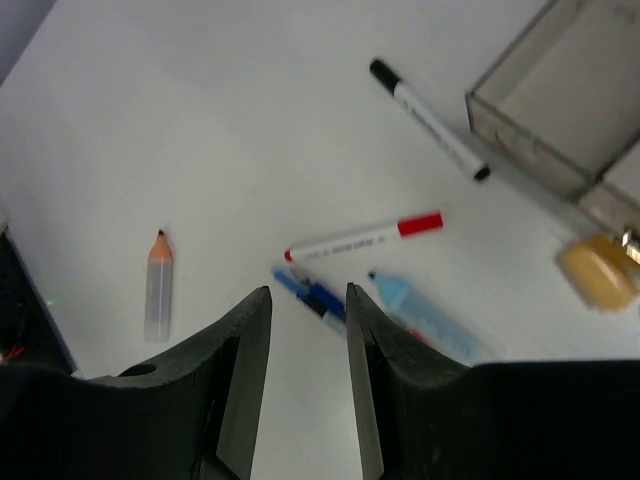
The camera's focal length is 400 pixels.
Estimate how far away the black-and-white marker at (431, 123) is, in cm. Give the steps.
Actual size ~ 12.0 cm
Edge pixels: (372, 62), (485, 178)
Size in pixels = sqrt((485 - 372)**2 + (178 - 62)**2) = 162 px
Distance = focal length * actual size / size in pixels = 400 * 12.0 / 162 = 29.6 cm
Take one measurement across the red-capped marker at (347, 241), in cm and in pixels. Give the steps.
Actual size ~ 12.2 cm
Edge pixels: (285, 257), (441, 218)
Size in pixels = sqrt((441 - 285)**2 + (257 - 218)**2) = 161 px
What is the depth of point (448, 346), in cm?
26.1
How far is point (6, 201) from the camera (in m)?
0.468
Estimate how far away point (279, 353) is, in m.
0.318
